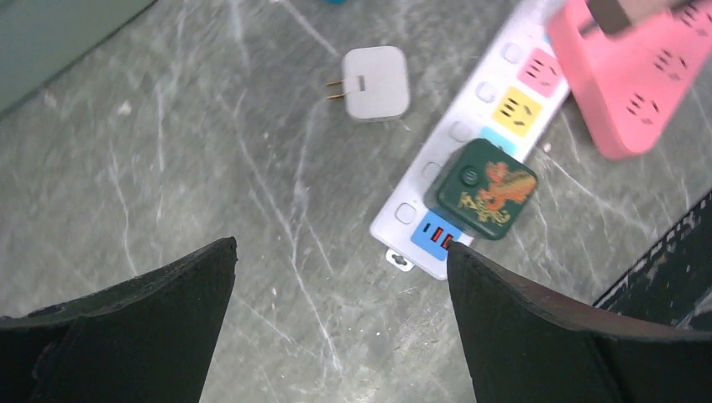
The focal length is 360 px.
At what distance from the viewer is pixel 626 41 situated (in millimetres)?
282

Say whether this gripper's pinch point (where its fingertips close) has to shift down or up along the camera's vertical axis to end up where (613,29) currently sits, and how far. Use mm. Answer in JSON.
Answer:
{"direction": "up", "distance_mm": 99}

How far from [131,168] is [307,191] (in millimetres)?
167

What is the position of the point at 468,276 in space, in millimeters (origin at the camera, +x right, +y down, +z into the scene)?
(38, 24, 121)

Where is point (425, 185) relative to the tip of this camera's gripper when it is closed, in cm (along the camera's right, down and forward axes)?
(6.5, -3.3, 15.7)

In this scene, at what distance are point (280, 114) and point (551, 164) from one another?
0.258 meters

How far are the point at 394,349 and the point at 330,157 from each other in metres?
0.186

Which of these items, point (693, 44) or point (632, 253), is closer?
point (693, 44)

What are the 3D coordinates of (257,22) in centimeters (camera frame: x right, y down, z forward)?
(-9.3, -17.3, 34.4)

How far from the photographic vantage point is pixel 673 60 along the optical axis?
28.2 cm

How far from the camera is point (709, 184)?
33.8 cm

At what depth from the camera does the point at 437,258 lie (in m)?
0.302

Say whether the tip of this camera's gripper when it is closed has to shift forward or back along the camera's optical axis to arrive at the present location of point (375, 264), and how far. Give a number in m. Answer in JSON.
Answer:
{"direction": "forward", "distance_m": 0.184}

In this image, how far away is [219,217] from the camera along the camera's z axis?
1.100 ft

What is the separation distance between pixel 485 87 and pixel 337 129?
13.5 centimetres

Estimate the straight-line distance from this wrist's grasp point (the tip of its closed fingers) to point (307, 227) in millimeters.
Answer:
190

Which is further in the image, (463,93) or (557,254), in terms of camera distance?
(557,254)

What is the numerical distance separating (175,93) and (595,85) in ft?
1.197

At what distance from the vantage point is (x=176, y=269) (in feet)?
0.349

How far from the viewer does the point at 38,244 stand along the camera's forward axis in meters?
0.333

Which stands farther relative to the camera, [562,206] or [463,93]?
[562,206]

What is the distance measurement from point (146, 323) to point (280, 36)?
0.319 m

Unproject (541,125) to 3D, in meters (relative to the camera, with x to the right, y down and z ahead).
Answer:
(0.160, -0.067, 0.309)

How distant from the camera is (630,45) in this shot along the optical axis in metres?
0.282

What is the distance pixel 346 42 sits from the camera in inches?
13.51
